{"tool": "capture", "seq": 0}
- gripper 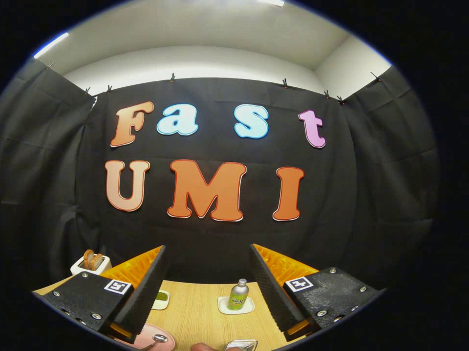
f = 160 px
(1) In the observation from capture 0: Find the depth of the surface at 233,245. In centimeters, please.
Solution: 72.3 centimetres.
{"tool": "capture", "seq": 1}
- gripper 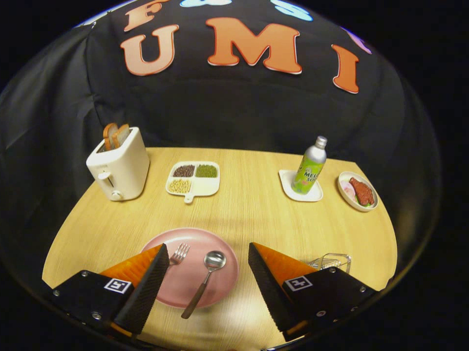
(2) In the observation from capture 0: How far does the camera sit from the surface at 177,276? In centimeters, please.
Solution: 65.7 centimetres.
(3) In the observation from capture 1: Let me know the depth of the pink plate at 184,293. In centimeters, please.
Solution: 21.7 centimetres.
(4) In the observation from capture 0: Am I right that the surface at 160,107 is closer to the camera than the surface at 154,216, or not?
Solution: No.
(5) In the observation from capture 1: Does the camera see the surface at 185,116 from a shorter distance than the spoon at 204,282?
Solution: No.
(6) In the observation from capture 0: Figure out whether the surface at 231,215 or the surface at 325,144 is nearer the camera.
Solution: The surface at 231,215.
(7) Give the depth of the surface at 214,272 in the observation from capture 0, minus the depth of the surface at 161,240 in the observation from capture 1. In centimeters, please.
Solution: 38.8 centimetres.
